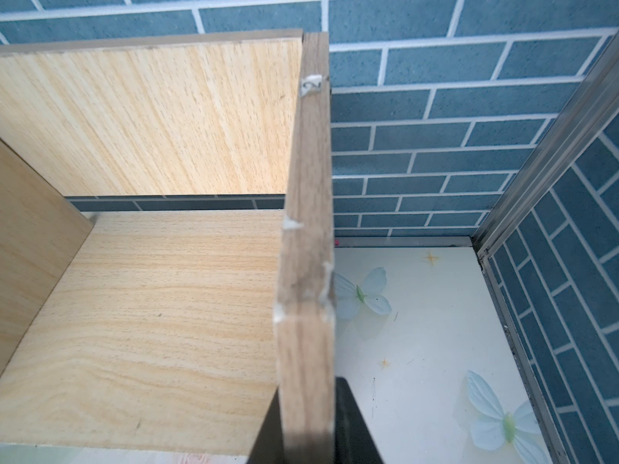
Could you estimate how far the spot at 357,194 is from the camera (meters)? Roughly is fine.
0.44 m

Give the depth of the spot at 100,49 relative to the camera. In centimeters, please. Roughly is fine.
12 cm

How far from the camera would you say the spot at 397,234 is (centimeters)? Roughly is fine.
53 cm

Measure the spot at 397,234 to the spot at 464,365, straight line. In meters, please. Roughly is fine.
0.23 m

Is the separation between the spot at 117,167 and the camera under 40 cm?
yes

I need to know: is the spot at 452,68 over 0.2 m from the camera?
yes

